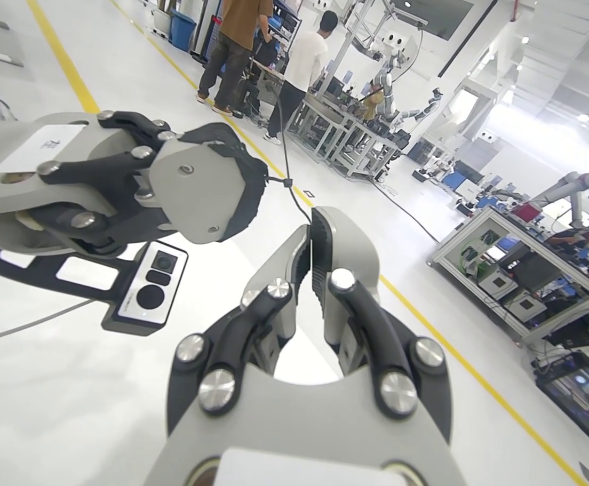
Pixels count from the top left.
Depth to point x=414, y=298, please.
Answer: About 2158mm.
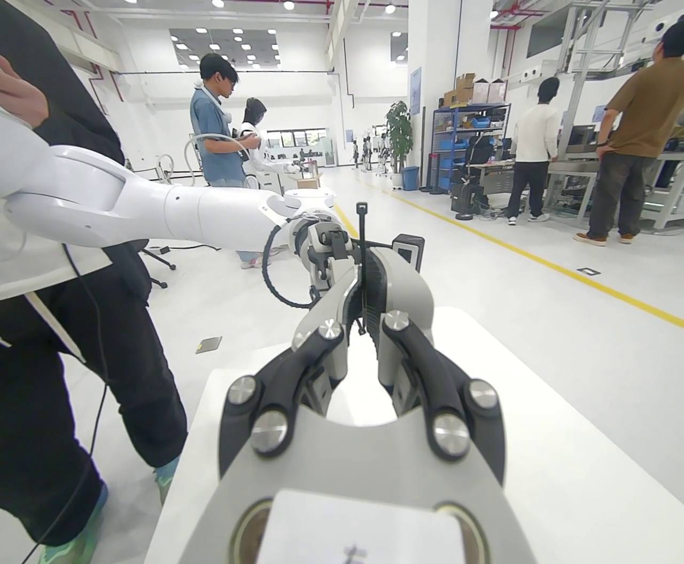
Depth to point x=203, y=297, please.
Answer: About 1992mm.
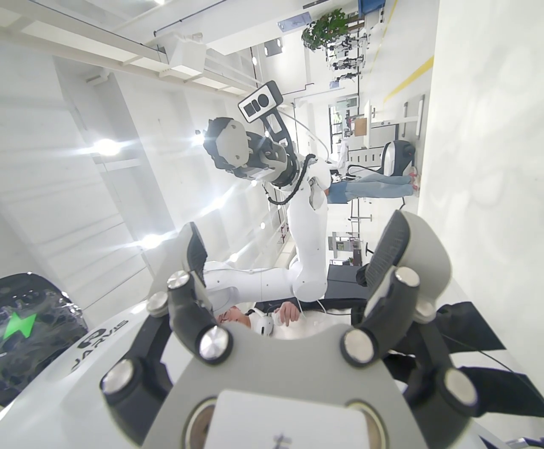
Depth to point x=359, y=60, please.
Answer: About 5245mm.
